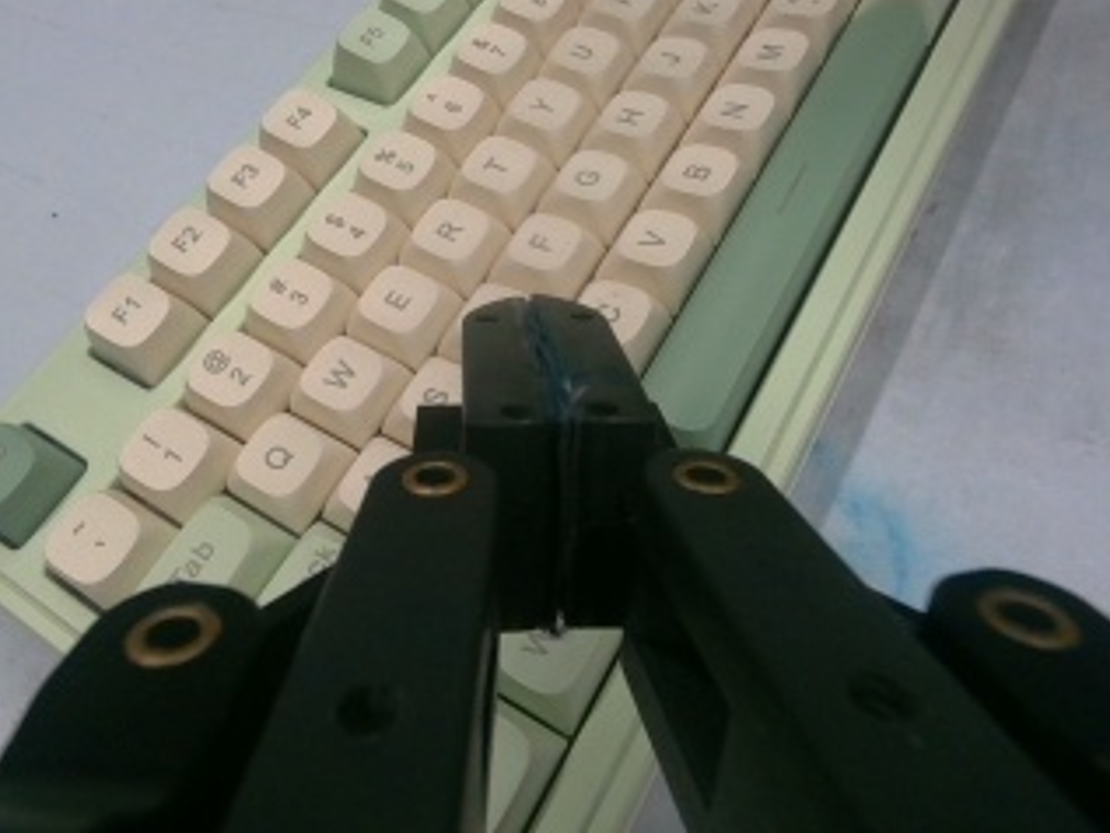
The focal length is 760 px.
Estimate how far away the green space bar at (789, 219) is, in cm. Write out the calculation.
Physical span ≈ 1.7 cm
Edges: (749, 196), (828, 241)
Apparent span = √((828 - 749)² + (241 - 196)²) = 91 px
Depth = focal length × physical span / apparent span = 760 × 1.7 / 91 = 14.2 cm
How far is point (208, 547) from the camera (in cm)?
12.8
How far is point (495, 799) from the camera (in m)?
0.106
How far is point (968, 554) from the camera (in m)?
0.135
